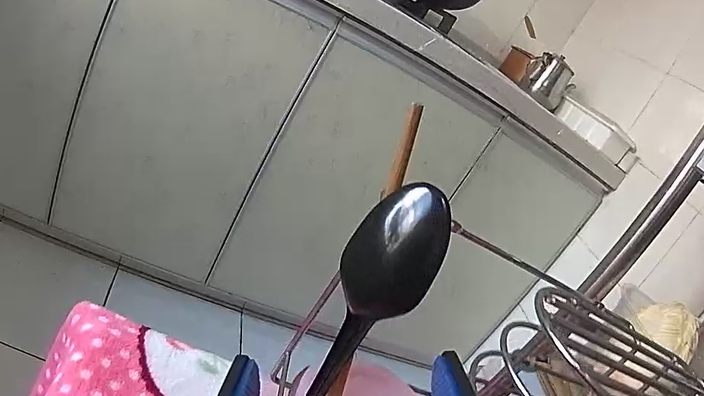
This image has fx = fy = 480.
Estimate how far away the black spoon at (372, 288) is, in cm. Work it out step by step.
Physical size ≈ 9.4 cm
Edges: (306, 394), (437, 188)
Apparent size = √((437 − 306)² + (394 − 188)²) = 244 px
Distance = focal length × physical size / apparent size = 480 × 9.4 / 244 = 18.5 cm
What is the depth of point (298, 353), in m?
1.160
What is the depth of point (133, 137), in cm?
84.9
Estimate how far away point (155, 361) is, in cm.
32.5
